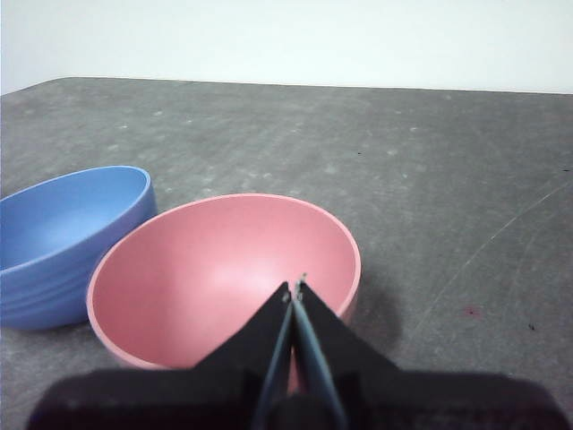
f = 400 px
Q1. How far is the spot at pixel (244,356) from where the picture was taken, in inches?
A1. Around 3 inches.

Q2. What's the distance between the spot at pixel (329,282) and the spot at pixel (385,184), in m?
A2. Around 0.21 meters.

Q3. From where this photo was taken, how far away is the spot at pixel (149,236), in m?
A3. Around 0.27 meters.

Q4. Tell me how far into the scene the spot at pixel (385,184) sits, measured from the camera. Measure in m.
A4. Around 0.44 meters.

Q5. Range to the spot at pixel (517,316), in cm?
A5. Around 28 centimeters.

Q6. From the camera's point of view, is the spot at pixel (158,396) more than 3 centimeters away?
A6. Yes.

